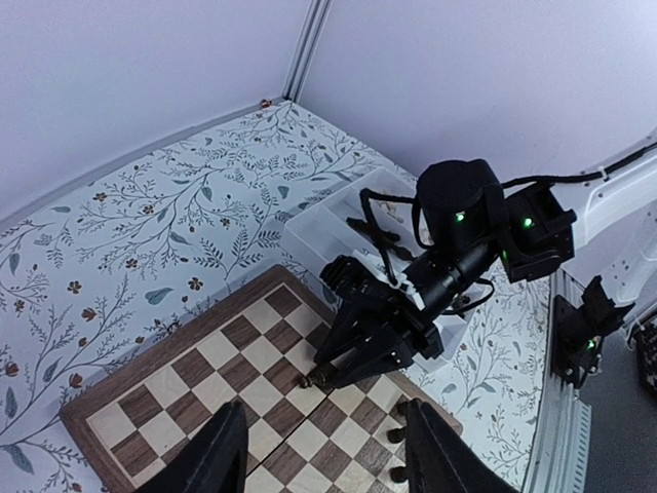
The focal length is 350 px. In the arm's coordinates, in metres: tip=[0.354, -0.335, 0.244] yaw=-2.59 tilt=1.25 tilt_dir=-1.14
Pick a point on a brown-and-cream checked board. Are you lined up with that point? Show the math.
Brown-and-cream checked board: at (315, 441)
Where the gripper would land, going straight down: (239, 480)
Gap right in the image: about 0.061 m
Gap up in the image: about 0.040 m
Image right, in the arm's axes = (cos(yaw), sin(yaw)) = (cos(-2.59), sin(-2.59)) = (-0.852, -0.524)
Image up, in the arm's axes = (-sin(yaw), cos(yaw)) = (0.524, -0.852)
Move = gap right * image right + gap up * image up = 0.061 * (-0.852, -0.524) + 0.040 * (0.524, -0.852) = (-0.031, -0.066) m
Target = tip + move = (0.354, -0.335) + (-0.031, -0.066) = (0.323, -0.401) m
Length of the move = sqrt((-0.031)^2 + (-0.066)^2) = 0.073 m
Lined up (within 0.02 m)? 0.073 >= 0.02, so no
